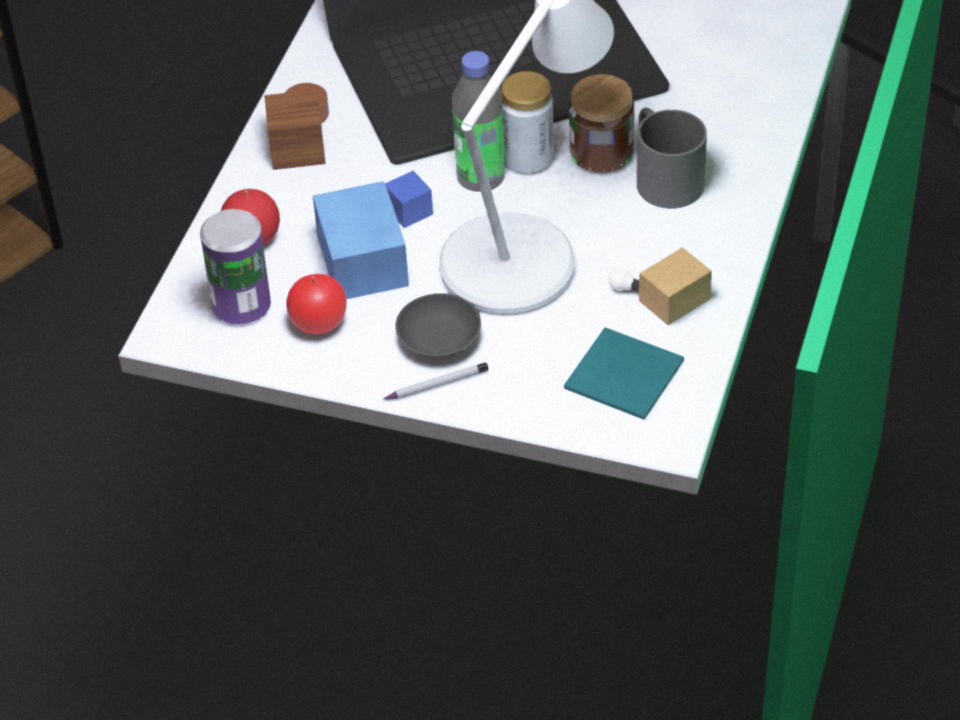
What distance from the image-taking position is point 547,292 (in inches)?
101.98

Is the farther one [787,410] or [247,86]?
[247,86]

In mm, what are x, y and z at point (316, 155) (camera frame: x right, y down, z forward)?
(-192, -240, 2756)

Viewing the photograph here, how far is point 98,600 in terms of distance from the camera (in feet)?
11.27

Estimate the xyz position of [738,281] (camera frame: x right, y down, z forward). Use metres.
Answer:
(0.288, -0.087, 2.615)

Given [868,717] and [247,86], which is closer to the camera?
[868,717]

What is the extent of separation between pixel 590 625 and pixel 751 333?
62.9 centimetres

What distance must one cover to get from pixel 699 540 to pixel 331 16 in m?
1.03

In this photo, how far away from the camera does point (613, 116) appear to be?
2676 millimetres

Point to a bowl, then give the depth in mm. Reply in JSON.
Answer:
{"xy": [438, 325], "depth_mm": 2580}

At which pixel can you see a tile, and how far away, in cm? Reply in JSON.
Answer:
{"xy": [624, 373], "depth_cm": 252.0}

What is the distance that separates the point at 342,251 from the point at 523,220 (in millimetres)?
225

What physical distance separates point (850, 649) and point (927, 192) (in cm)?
95.9

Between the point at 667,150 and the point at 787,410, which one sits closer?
the point at 667,150

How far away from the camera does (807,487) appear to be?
240.9 cm

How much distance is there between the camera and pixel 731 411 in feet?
11.94

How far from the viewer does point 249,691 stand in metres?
3.32

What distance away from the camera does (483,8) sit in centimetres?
293.4

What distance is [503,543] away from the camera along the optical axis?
3.48m
